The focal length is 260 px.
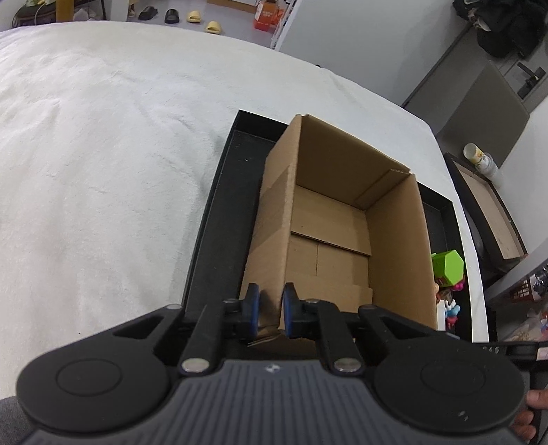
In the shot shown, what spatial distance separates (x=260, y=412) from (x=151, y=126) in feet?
1.07

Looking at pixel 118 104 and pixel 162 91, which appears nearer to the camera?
pixel 118 104

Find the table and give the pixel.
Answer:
(100, 151)

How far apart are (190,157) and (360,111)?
0.39 metres

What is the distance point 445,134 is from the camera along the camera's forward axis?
2.206 feet

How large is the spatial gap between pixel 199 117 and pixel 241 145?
0.08 meters

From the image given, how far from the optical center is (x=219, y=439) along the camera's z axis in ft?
0.12

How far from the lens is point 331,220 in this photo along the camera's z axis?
0.921ft

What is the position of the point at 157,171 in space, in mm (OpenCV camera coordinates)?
(-124, -55, 257)

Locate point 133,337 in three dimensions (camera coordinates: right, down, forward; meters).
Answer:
(-0.047, 0.038, 0.071)

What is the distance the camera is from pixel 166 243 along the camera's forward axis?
0.733ft

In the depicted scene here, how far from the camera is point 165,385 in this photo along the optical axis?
0.05 meters

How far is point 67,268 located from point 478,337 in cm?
57.5

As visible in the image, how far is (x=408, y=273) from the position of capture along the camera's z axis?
0.21 metres

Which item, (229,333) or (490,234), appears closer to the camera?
(229,333)

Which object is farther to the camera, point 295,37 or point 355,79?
point 355,79

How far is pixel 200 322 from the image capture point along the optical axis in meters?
0.08

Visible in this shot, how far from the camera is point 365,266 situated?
0.27m

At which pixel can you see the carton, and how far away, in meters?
[344,210], 0.296 meters
